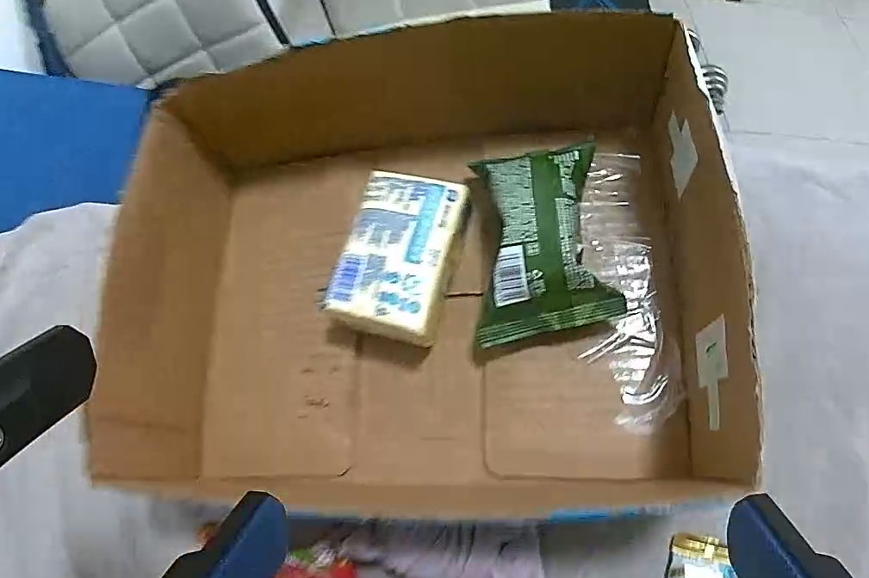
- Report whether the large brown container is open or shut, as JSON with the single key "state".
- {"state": "open"}
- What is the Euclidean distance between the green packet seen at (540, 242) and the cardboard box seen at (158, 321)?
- around 24.1 centimeters
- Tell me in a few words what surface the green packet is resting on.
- The bottom of a cardboard box
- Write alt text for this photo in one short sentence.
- A robot gripper's view of a cardboard box holding a green packet, a pale yellow-and-blue packet and some clear plastic.
